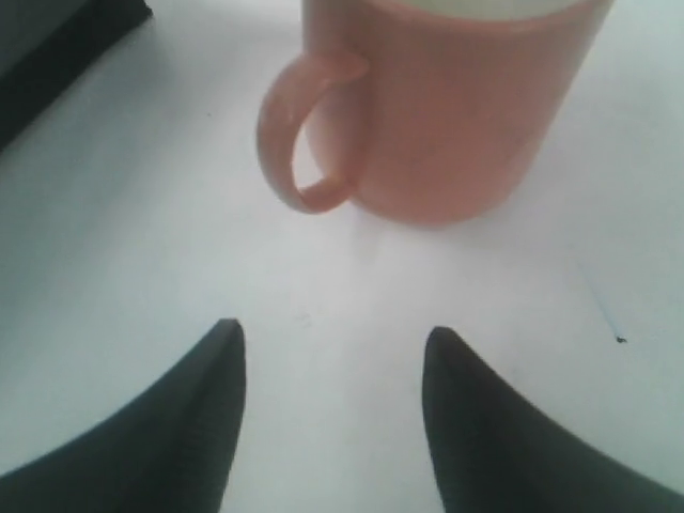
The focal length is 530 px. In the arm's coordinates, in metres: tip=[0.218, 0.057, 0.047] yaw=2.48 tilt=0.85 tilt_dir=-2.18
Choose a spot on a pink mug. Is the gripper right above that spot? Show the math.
Pink mug: pixel (459, 106)
Where the gripper would land: (351, 424)
Gap right in the image ≈ 0.029 m
Gap up in the image ≈ 0.067 m
Image right, in the arm's axes = (cos(yaw), sin(yaw)) = (cos(2.48), sin(2.48)) = (-0.789, 0.614)
Image up, in the arm's axes = (-sin(yaw), cos(yaw)) = (-0.614, -0.789)
Move = gap right × image right + gap up × image up = 0.029 × (-0.789, 0.614) + 0.067 × (-0.614, -0.789) = (-0.064, -0.035) m
Target = tip + move = (0.218, 0.057) + (-0.064, -0.035) = (0.154, 0.022) m
Distance to move = √((-0.064)² + (-0.035)²) = 0.073 m
Lined up (within 0.02 m)? 0.073 ≥ 0.02, so no
